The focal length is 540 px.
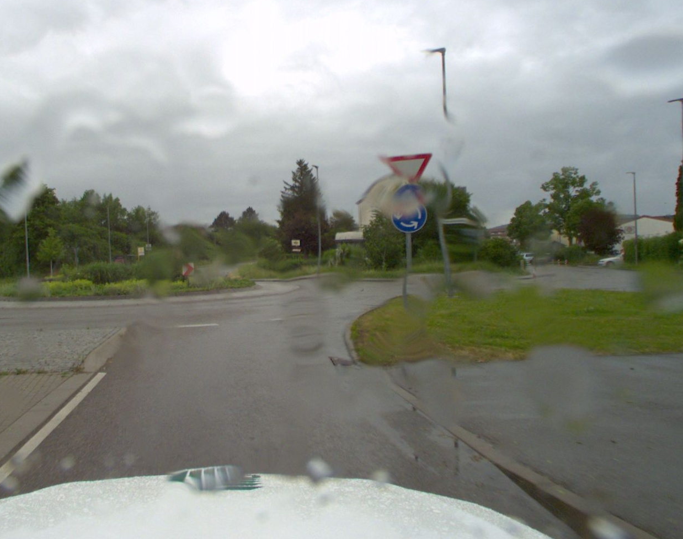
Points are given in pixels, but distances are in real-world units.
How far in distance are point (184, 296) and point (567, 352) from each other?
1417 centimetres

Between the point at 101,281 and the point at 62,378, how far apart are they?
18.3 metres

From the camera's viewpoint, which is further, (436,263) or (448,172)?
(436,263)

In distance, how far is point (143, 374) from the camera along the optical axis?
7.20m

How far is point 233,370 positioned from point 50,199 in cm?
5490

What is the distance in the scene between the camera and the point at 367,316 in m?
13.3

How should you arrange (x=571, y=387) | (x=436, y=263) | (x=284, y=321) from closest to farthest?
1. (x=571, y=387)
2. (x=284, y=321)
3. (x=436, y=263)

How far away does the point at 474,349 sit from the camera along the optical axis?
9.43 m

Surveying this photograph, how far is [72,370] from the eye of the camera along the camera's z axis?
7.06 metres

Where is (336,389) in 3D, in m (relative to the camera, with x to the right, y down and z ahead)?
(-0.11, 1.49, 6.88)

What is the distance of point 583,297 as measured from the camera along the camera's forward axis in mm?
19072

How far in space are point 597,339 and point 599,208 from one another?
245ft

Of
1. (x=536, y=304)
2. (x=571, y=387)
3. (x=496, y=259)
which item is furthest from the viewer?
(x=496, y=259)

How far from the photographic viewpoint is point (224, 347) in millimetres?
9586

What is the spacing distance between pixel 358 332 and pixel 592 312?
20.2ft

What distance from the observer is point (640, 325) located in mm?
11949

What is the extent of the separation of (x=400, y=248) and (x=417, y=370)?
35.7 meters

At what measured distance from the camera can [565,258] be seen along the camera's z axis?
8294 cm

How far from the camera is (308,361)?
28.5 ft

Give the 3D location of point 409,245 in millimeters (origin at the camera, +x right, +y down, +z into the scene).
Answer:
(5461, -2104, 50760)

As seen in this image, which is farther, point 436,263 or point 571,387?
point 436,263

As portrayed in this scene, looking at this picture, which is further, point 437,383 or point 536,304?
point 536,304

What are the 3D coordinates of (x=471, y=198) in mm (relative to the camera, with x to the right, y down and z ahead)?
(11231, -6457, 53660)
